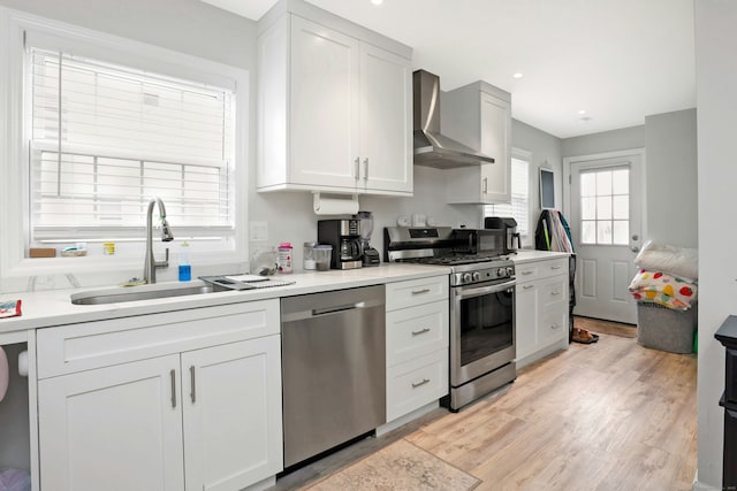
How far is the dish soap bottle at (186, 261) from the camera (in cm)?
206.2
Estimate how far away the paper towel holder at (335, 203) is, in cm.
252.3
